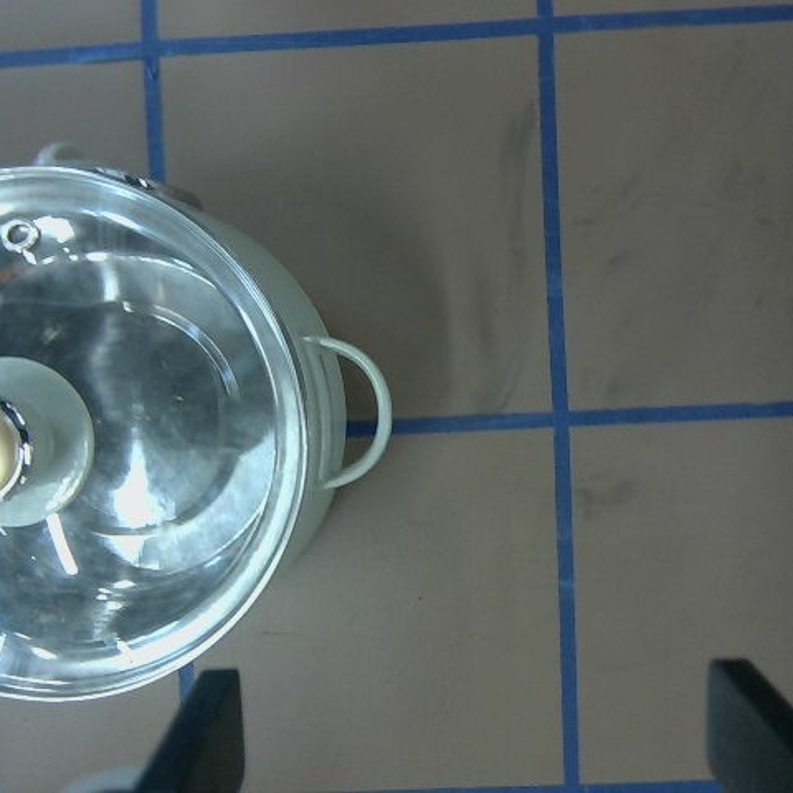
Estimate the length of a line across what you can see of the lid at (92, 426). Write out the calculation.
Physical size ≈ 24.5 cm
Endpoints: (92, 172), (92, 694)
Size in the image = 694 - 172 = 522 px
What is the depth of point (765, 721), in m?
0.120
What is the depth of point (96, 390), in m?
0.373
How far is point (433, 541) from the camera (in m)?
0.475
